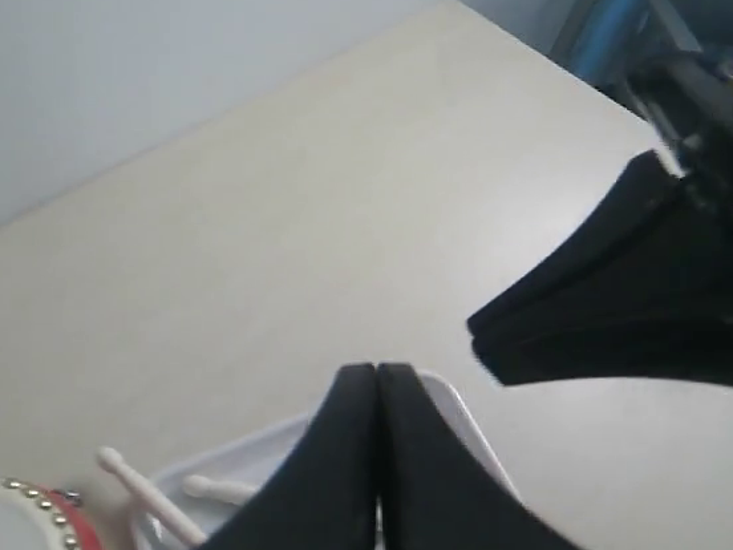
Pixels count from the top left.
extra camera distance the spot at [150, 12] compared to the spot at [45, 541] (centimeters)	19.0
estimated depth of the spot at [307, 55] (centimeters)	74.8
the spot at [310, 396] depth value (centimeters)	53.2
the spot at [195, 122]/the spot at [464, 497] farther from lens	spot at [195, 122]
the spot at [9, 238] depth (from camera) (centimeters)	56.8
